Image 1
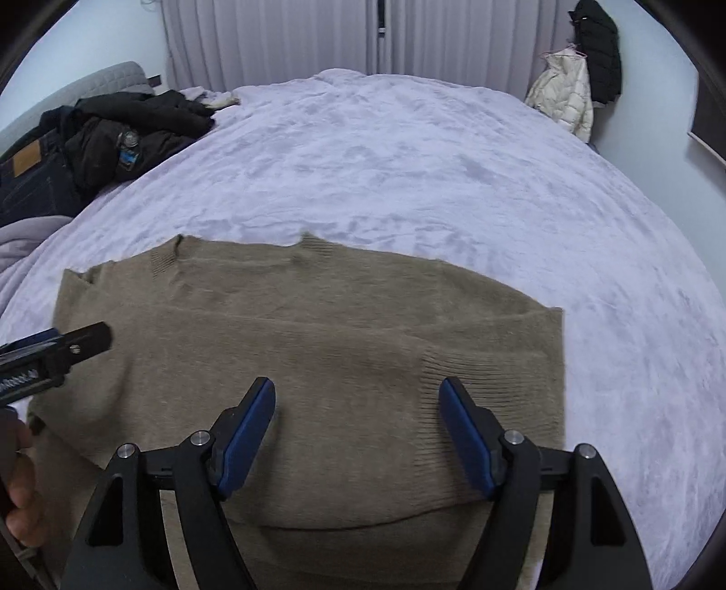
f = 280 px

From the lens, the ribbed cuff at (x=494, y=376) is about 5 in away.
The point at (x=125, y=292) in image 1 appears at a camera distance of 7 in.
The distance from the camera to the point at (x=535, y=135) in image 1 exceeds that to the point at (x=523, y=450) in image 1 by 15 in.
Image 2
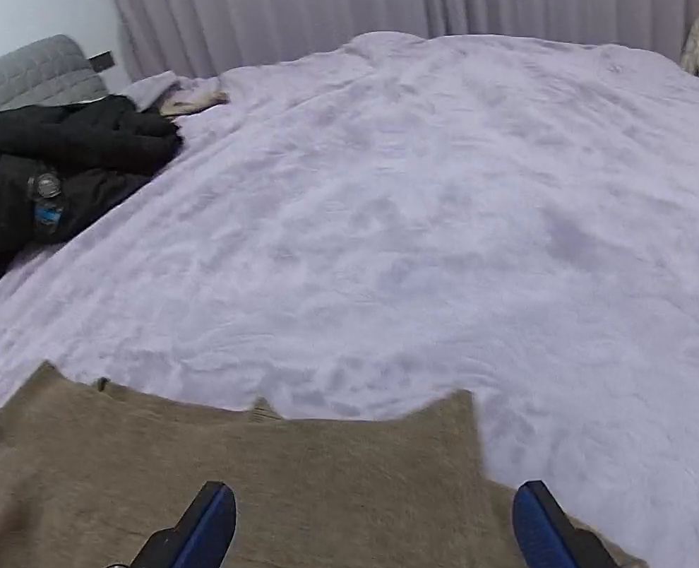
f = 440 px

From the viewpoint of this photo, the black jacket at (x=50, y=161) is 20 in away.
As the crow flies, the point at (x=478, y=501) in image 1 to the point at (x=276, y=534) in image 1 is 4 in.
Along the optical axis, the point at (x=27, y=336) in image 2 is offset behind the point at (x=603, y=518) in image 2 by 9 in.
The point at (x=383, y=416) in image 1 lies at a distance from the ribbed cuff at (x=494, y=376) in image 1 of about 2 in.
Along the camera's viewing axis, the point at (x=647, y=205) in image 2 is 11 in out.
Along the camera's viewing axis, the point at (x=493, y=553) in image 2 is 5 in out.
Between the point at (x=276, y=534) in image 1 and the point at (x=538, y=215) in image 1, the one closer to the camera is the point at (x=276, y=534) in image 1.
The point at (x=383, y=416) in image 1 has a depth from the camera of 5 in.
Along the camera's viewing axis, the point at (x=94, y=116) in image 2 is 22 in out.
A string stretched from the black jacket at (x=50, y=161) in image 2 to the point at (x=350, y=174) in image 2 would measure 17 in.
